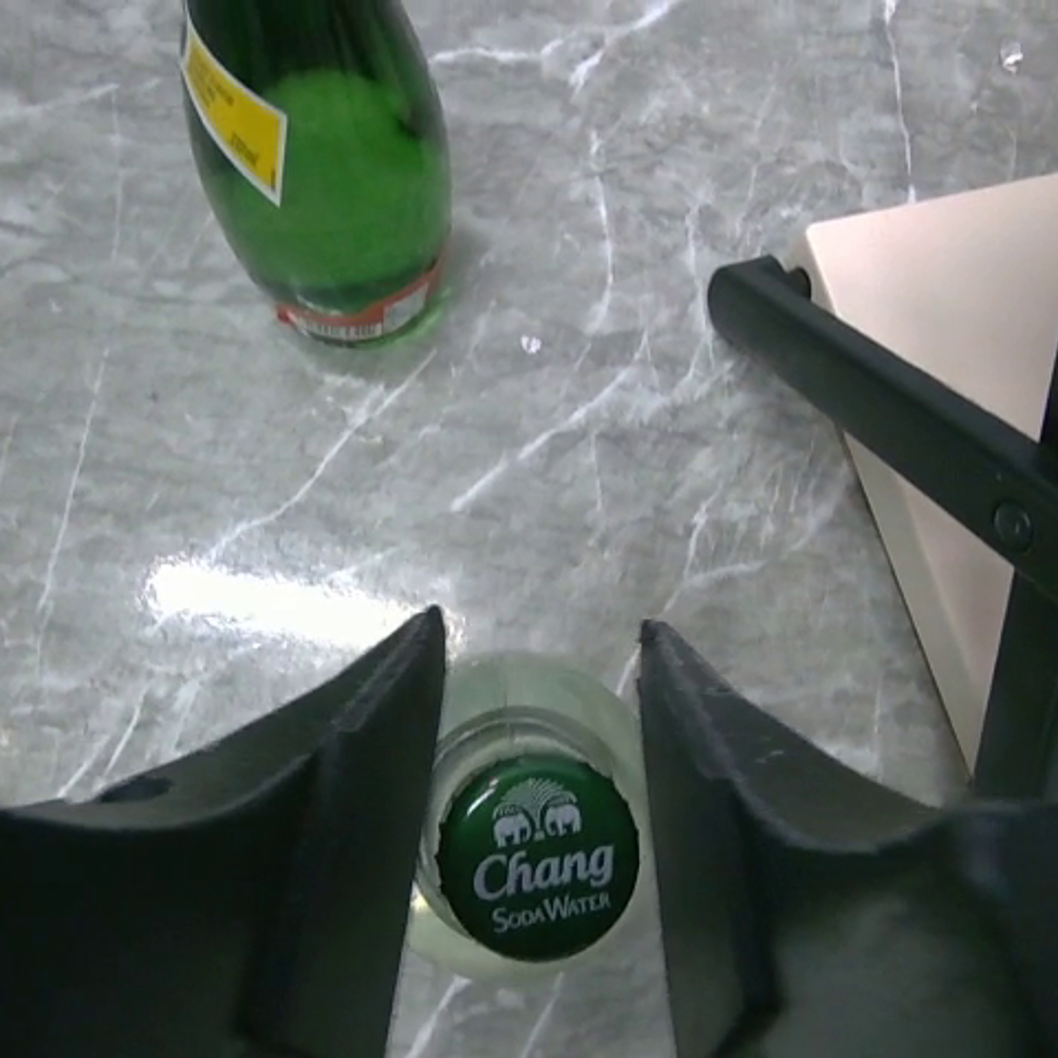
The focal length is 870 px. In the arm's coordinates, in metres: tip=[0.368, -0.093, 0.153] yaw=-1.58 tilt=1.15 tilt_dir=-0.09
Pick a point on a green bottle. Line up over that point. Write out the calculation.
Green bottle: at (316, 120)
Spot straight below the gripper: (483, 695)
Gap right in the picture ≈ -0.051 m
Gap up in the picture ≈ 0.120 m
Picture right, in the arm's axes = (cos(yaw), sin(yaw)) = (cos(-1.58), sin(-1.58)) = (-0.009, -1.000)
Picture up, in the arm's axes = (-sin(yaw), cos(yaw)) = (1.000, -0.009)
Move = gap right × picture right + gap up × picture up = -0.051 × (-0.009, -1.000) + 0.120 × (1.000, -0.009) = (0.120, 0.050) m
Target = tip + move = (0.368, -0.093) + (0.120, 0.050) = (0.488, -0.043) m
Distance to move = √(0.120² + 0.050²) = 0.130 m
Lined up already (within 0.02 m)? 0.130 ≥ 0.02, so no
